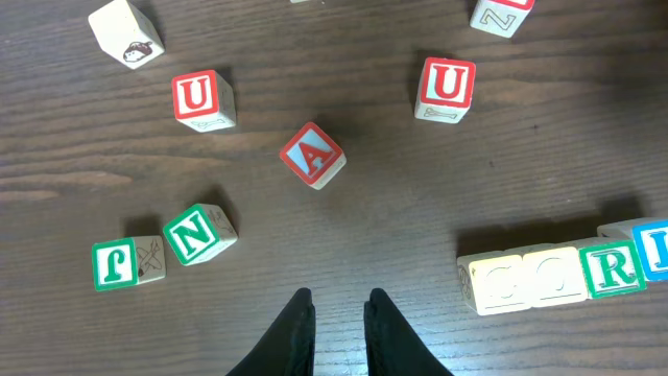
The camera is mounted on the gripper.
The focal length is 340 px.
Query: remaining TCP advance to the red-faced cube near (311, 155)? [cm] Roughly is fine.
Result: ~12 cm.
Query: How far away is the green-lettered cube near (200, 234) from the hand's fingertips? [cm] Roughly is fine.
Result: ~14 cm.
Query: so is the red-faced cube near (311, 155) left of the tool tip or what
Result: Yes.
